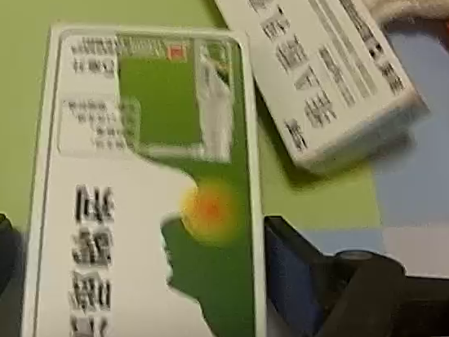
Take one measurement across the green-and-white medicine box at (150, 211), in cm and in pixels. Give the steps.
Physical size ≈ 5.2 cm
Endpoints: (32, 204), (260, 219)
Size in pixels = √((260 − 32)² + (219 − 204)²) = 228 px
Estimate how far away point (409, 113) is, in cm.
15.8
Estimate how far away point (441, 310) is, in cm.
8.4
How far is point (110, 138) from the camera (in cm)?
14.4
